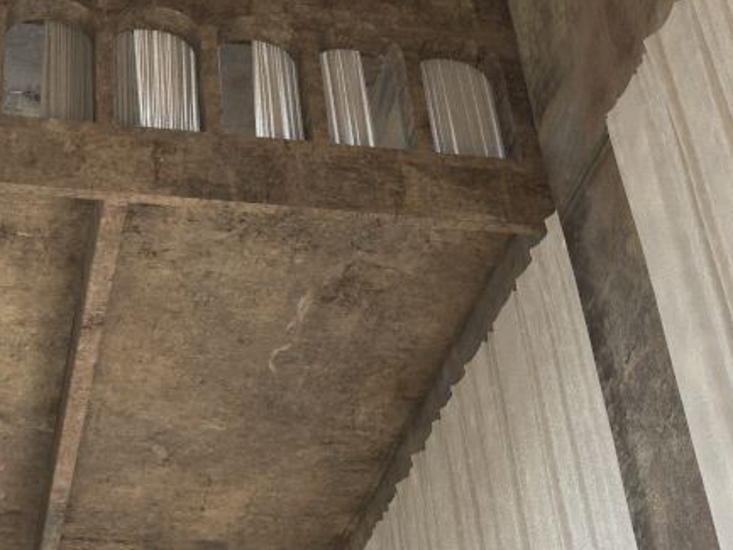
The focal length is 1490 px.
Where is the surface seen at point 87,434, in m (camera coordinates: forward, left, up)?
(14.89, 2.84, -1.61)

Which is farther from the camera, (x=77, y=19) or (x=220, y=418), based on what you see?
(x=220, y=418)

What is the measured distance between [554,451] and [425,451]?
9.78 feet

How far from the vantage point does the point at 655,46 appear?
10.4 meters

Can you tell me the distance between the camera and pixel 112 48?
12.2 metres

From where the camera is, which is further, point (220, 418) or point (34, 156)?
point (220, 418)

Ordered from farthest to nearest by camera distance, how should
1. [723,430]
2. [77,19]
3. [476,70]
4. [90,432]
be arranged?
[90,432]
[476,70]
[77,19]
[723,430]

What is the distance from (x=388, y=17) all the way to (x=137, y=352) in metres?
3.79

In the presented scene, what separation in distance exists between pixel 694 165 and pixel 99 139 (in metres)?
4.48

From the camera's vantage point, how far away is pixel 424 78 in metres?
13.4

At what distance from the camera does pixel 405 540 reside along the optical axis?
14622 millimetres

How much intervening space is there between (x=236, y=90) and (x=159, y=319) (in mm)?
4599

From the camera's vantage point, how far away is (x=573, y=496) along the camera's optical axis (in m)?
11.0

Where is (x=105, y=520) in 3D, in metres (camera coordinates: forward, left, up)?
(16.34, 2.91, -2.75)

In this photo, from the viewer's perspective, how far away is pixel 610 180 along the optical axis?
1135cm

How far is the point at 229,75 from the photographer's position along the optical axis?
1712 centimetres

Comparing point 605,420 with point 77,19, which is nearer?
point 605,420

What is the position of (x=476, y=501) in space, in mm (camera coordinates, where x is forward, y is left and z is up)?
(12943, -942, -1963)

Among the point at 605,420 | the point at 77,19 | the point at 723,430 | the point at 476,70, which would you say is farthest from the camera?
the point at 476,70

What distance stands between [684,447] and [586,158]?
2.79 m

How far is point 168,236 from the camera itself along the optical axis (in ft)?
41.3

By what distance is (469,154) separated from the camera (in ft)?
42.5

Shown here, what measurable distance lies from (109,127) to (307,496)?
241 inches
